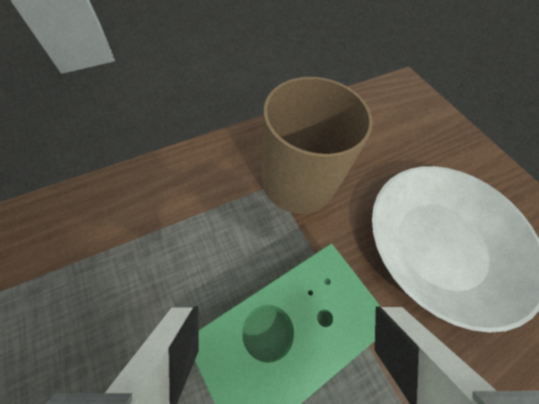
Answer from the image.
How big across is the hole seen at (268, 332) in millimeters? 36
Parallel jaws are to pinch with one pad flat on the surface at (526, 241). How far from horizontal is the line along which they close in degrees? 53
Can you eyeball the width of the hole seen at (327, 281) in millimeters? 5
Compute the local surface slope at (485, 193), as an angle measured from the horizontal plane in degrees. 37
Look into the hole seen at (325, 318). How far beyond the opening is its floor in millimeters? 16
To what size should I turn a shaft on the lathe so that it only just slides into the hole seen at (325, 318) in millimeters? 12
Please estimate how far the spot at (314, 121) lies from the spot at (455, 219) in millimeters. 172
